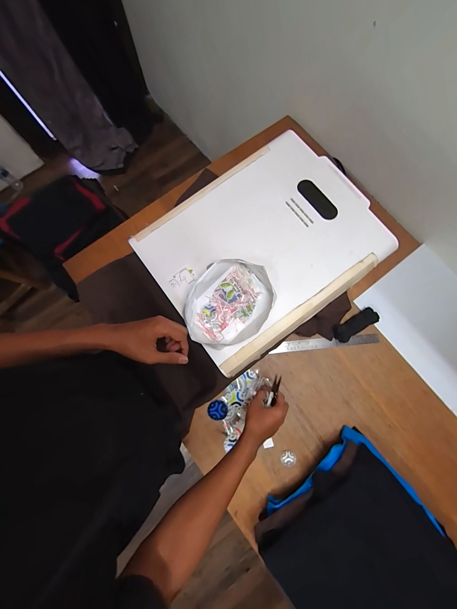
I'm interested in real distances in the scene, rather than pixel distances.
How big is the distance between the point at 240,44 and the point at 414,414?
1.584 m

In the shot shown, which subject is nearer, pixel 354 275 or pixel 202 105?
pixel 354 275

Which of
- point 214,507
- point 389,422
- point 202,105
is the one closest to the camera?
point 214,507

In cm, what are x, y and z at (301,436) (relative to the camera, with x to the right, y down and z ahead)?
(19.1, 34.9, 65.2)

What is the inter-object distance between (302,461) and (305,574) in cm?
20.5

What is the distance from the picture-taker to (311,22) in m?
1.019

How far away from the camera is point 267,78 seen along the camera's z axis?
1.283m

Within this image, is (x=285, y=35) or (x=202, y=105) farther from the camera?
(x=202, y=105)

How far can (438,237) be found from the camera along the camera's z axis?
2.358 feet

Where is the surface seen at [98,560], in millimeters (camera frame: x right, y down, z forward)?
(-139, 272, 263)

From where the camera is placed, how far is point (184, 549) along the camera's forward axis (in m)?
0.350

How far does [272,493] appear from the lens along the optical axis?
626mm

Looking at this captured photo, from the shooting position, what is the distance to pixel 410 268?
72.3 cm

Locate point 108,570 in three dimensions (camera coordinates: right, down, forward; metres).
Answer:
(-0.132, 0.292, 0.272)

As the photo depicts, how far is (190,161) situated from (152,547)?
6.379 feet

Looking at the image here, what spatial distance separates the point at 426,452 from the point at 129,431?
2.387 feet

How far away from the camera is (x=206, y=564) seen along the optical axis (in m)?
1.279

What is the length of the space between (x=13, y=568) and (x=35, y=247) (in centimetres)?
108.0

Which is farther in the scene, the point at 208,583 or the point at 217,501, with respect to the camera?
the point at 208,583

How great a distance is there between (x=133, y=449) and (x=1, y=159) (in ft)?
6.648

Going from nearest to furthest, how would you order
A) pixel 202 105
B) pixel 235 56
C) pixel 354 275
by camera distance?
pixel 354 275
pixel 235 56
pixel 202 105

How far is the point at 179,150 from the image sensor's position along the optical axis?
68.48 inches

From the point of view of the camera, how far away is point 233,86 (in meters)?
1.362
